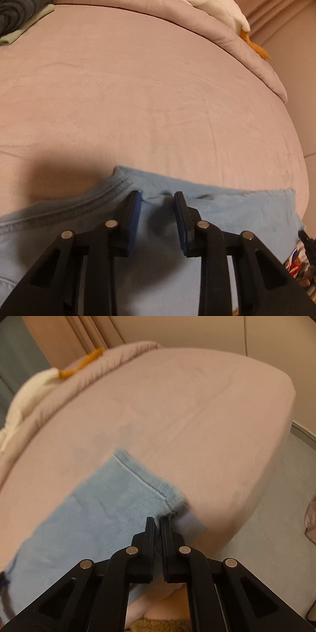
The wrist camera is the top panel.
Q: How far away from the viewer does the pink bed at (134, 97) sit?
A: 14.8 cm
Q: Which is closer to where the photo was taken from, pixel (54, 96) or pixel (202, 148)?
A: pixel (54, 96)
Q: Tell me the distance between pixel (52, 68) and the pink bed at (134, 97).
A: 10.8 cm
